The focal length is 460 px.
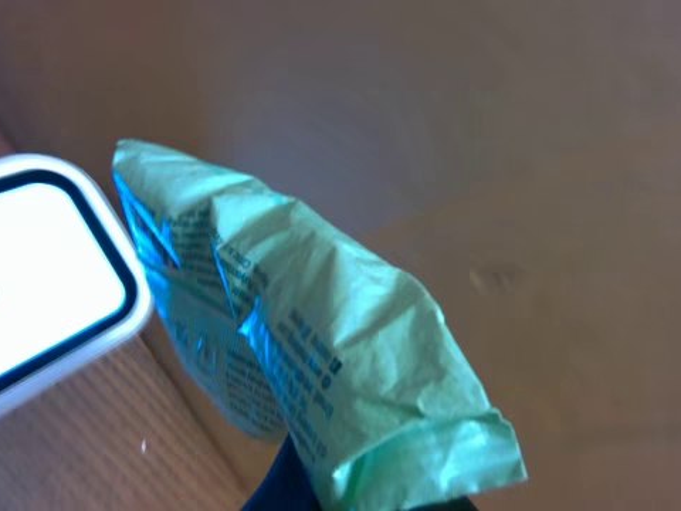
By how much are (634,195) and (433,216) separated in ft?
0.275

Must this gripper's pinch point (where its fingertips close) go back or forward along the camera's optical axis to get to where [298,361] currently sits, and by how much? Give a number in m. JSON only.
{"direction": "back", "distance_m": 0.018}

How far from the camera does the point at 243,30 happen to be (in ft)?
0.716

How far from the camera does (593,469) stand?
0.231 metres

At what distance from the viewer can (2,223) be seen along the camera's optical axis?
0.187m

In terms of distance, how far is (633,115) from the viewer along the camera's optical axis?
16.5cm

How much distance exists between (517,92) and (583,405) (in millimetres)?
153

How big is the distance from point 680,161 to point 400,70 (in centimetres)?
11.6

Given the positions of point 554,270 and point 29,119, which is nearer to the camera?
point 554,270

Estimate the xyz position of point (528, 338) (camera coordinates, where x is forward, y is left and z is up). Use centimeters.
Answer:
(21.7, -9.2, -4.0)

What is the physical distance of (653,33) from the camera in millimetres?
153

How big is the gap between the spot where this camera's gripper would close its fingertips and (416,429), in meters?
0.030

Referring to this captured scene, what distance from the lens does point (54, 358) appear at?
0.188m

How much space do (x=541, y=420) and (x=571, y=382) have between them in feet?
0.097

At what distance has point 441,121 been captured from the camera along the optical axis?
19.6cm

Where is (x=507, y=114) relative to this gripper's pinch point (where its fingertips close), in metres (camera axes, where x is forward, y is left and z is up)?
(0.089, -0.062, 0.092)

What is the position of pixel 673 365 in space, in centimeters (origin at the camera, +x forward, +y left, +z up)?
(19.3, -14.8, -4.9)

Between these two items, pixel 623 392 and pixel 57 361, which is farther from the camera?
pixel 623 392

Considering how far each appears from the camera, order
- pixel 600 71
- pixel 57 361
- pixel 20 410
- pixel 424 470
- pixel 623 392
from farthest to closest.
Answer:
pixel 20 410 → pixel 623 392 → pixel 57 361 → pixel 600 71 → pixel 424 470

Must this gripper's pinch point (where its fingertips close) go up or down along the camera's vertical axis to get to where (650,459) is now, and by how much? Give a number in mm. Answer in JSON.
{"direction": "down", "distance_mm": 67}

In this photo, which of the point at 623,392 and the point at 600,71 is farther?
the point at 623,392

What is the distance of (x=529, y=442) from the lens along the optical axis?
0.789ft

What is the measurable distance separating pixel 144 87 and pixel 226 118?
5.3 centimetres

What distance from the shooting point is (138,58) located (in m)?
0.248

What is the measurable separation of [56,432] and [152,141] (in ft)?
0.532

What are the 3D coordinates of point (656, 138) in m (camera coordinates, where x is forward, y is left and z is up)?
(0.164, -0.120, 0.044)

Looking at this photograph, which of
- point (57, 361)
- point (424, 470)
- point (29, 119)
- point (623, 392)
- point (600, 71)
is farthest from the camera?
point (29, 119)
